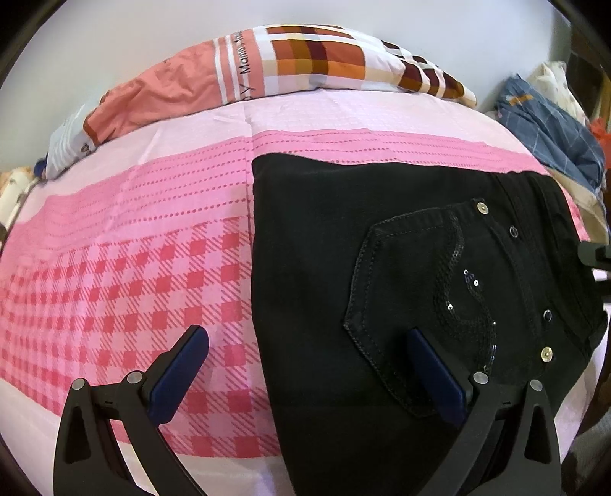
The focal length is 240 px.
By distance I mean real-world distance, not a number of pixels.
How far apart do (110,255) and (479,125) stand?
62.7 centimetres

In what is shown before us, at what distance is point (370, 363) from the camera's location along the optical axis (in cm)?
9.1

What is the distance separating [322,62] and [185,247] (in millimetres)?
366

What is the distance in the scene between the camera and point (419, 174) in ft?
0.45

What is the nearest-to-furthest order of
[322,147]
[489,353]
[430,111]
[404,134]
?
[489,353] → [322,147] → [404,134] → [430,111]

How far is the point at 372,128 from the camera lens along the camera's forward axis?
261 mm

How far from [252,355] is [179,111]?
1.263 ft

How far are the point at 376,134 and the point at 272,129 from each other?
12.7 cm

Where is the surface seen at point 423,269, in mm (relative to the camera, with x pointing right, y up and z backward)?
(61, -6, -111)

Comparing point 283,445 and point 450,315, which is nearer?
point 283,445

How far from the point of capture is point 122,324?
0.12m

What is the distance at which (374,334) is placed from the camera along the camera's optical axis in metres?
0.10

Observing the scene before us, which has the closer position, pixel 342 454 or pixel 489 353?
pixel 342 454

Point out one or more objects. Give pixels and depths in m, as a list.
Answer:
- pink checked bedsheet (134, 275): 0.140 m
- folded black denim pants (382, 267): 0.109 m

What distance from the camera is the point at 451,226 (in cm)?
12.3

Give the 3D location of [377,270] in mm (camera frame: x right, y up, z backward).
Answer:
(34, -6, -108)

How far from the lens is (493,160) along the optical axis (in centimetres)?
25.5

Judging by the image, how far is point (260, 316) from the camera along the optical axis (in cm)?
10.1
